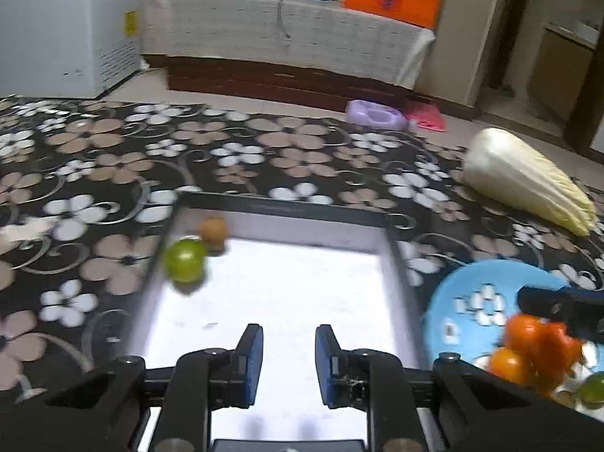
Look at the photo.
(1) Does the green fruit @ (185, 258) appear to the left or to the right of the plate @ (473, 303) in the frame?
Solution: Left
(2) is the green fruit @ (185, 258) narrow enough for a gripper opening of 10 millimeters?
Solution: No
